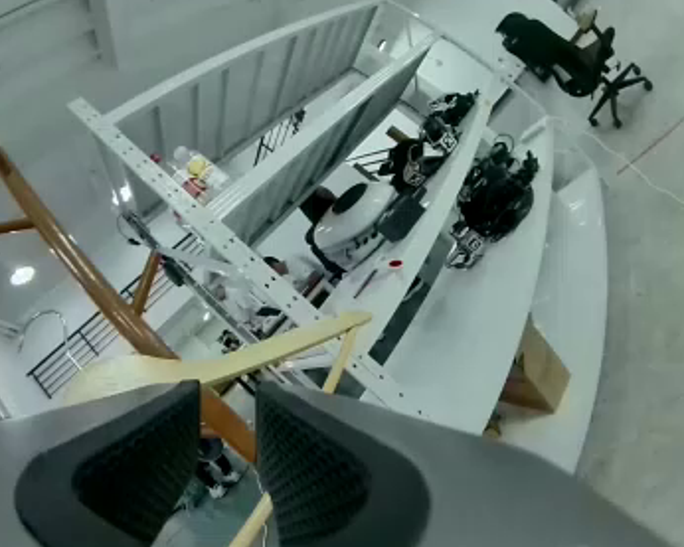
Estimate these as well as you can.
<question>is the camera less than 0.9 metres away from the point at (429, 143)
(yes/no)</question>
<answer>No.</answer>
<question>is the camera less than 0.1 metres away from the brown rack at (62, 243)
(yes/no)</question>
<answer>No.</answer>
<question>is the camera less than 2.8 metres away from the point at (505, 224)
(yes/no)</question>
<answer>Yes.</answer>
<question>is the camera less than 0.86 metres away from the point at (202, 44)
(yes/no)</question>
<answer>No.</answer>
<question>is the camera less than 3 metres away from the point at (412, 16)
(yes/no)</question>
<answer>Yes.</answer>
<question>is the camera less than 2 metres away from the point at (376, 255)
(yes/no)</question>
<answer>Yes.</answer>
